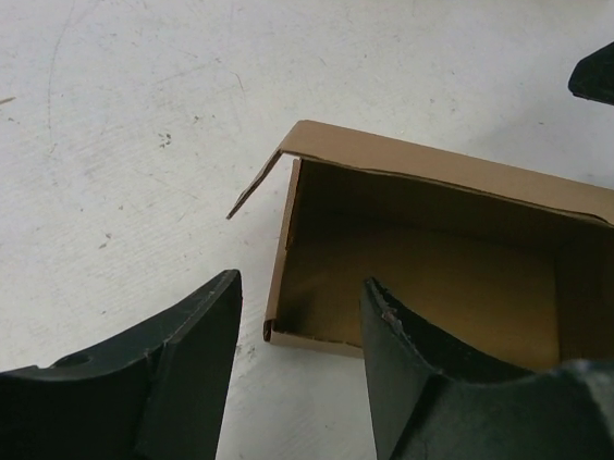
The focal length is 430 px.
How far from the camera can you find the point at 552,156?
0.316 metres

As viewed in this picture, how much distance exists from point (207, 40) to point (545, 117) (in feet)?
0.888

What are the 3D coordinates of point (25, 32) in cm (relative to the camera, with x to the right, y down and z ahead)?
(-20.6, -14.5, 31.5)

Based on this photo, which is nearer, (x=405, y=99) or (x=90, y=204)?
(x=90, y=204)

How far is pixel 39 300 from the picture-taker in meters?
0.235

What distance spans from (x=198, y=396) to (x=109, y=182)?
0.209 m

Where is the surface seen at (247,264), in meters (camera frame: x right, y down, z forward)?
(-0.035, 0.021, 0.256)

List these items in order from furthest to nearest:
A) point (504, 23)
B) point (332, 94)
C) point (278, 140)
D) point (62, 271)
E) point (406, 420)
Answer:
point (504, 23) > point (332, 94) > point (278, 140) > point (62, 271) > point (406, 420)

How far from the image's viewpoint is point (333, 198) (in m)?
0.261

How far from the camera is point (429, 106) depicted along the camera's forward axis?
32.5cm

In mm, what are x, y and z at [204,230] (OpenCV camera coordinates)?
(-63, 0, 263)

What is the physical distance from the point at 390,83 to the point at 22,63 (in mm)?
266

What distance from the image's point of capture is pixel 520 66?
354mm

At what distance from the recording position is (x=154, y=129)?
29.0cm

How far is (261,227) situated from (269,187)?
0.029 metres

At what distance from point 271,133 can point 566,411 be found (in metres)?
0.282

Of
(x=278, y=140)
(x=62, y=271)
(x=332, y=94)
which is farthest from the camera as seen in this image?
(x=332, y=94)

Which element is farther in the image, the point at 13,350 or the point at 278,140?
the point at 278,140

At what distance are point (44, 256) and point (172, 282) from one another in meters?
0.075

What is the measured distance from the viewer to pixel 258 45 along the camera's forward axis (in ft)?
1.094

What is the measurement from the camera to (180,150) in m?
0.285

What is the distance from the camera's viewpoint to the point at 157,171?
0.907 ft

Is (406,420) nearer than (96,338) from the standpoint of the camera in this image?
Yes
